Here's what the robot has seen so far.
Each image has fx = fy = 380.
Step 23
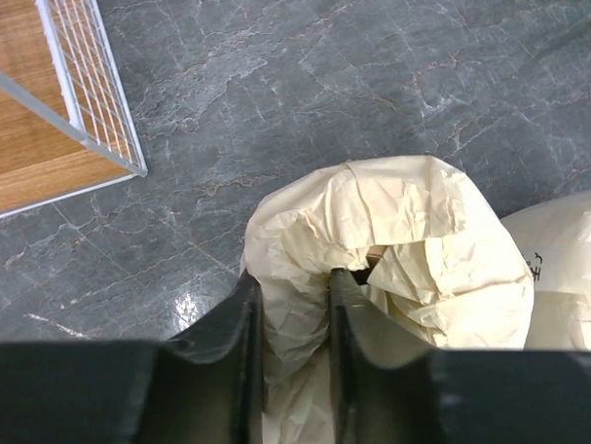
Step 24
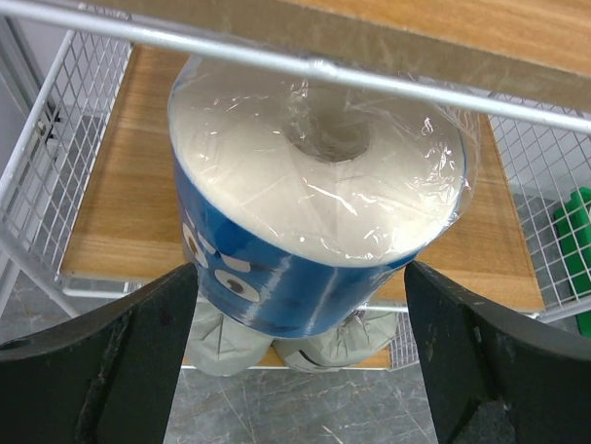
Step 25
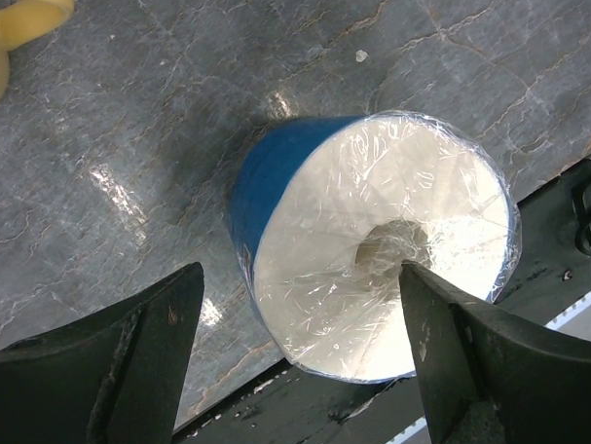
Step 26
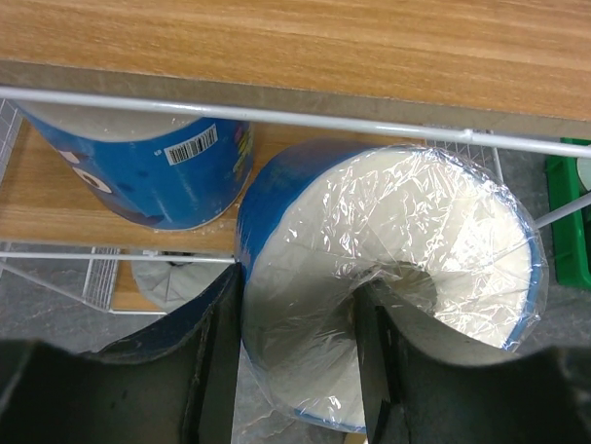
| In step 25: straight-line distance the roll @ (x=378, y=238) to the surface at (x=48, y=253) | 181 mm |
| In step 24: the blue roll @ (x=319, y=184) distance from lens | 123 mm |
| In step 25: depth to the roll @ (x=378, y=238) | 144 mm |
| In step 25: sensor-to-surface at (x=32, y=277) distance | 212 mm |
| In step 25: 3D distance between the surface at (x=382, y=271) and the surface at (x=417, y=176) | 38 mm |
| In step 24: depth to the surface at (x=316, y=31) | 67 mm |
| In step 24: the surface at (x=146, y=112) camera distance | 250 mm |
